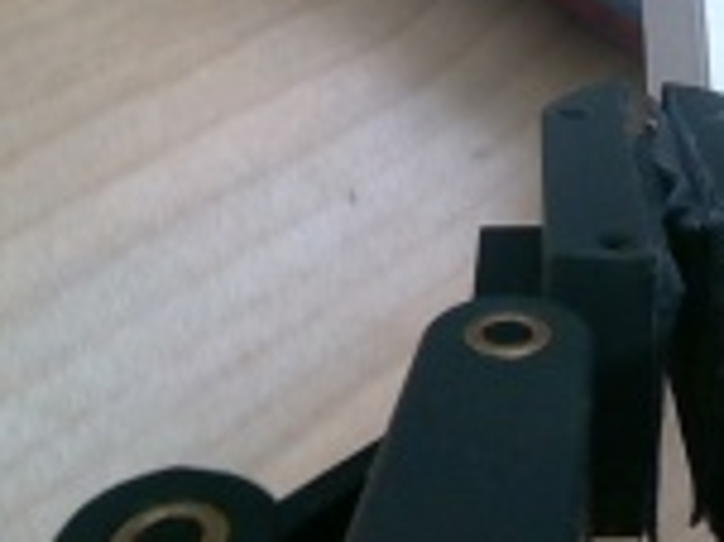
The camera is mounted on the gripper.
- Give me the range from the camera to pixel (155, 155).
- about 14.0 cm
- Give me the range from the camera to pixel (2, 390).
- about 12.9 cm
- Give me the range from the camera to pixel (242, 275).
- about 13.6 cm
- Give me the range from the camera to pixel (314, 83).
- about 14.6 cm
- Give me the range from the camera to pixel (678, 93).
- about 9.0 cm
- Give me the range from the camera to pixel (122, 59).
- about 14.4 cm
